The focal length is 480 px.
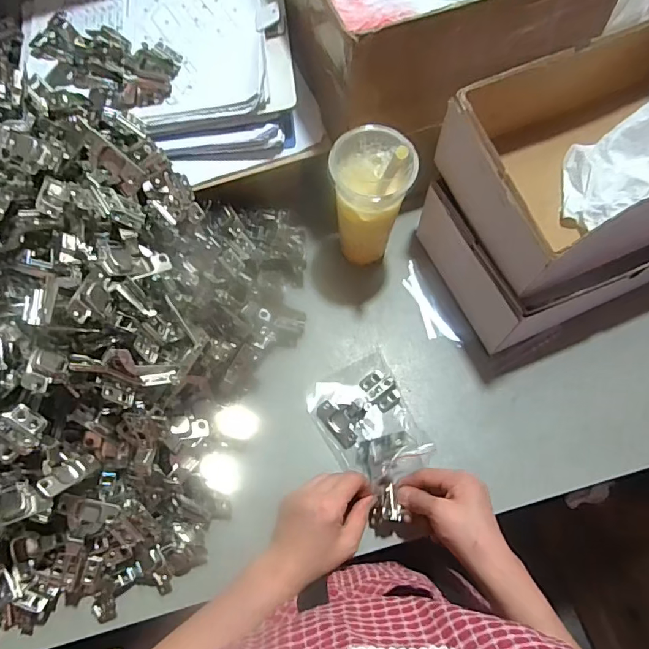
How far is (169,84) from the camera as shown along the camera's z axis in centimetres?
59.0

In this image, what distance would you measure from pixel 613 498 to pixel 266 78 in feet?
3.206

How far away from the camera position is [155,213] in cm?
54.0

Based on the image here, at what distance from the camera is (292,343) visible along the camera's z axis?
23.85 inches

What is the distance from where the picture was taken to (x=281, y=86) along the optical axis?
1.904ft

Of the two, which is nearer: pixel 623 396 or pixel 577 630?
pixel 623 396

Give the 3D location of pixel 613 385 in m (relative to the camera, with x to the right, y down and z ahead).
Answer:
(0.364, 0.080, 0.589)

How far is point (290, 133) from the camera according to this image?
0.613 meters

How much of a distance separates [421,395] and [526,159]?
31.2 centimetres

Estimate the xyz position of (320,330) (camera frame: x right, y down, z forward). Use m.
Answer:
(-0.004, 0.013, 0.618)

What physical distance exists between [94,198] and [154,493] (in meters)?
0.301

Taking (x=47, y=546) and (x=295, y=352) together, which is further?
(x=295, y=352)

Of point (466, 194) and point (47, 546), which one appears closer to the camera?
point (47, 546)

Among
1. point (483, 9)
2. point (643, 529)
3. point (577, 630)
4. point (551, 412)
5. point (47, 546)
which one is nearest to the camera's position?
point (47, 546)

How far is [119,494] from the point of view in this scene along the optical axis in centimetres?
48.9

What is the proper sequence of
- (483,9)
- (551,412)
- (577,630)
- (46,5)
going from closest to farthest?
(483,9) → (551,412) → (46,5) → (577,630)

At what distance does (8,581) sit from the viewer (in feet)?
1.471

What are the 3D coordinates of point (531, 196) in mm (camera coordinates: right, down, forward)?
(247, -146, 594)

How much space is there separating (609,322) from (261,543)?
517 mm

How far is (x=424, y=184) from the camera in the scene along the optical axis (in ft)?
1.984

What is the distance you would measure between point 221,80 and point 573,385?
55.3 centimetres

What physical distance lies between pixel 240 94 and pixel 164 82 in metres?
0.090

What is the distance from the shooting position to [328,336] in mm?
615
